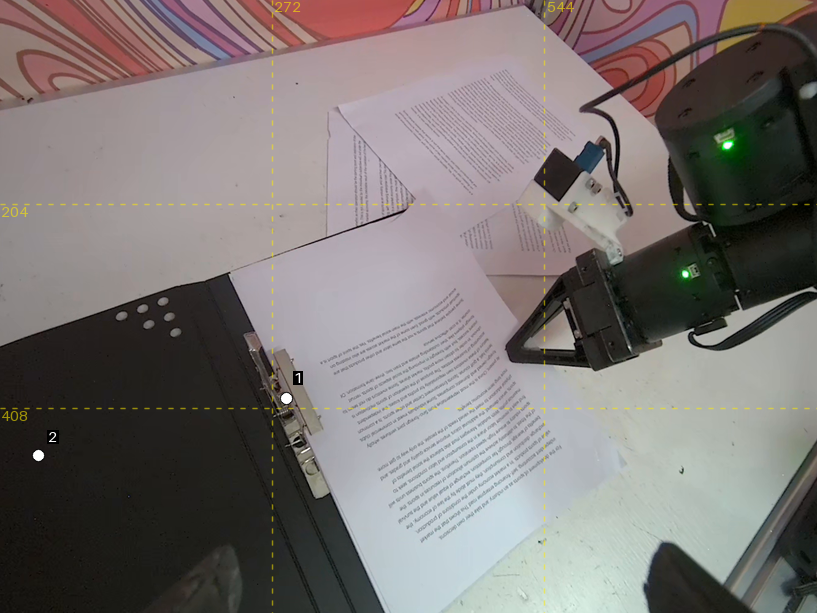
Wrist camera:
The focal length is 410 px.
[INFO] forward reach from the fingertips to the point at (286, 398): 21.5 cm
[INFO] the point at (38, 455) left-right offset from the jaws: 26.9 cm to the left
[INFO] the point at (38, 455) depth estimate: 27.8 cm
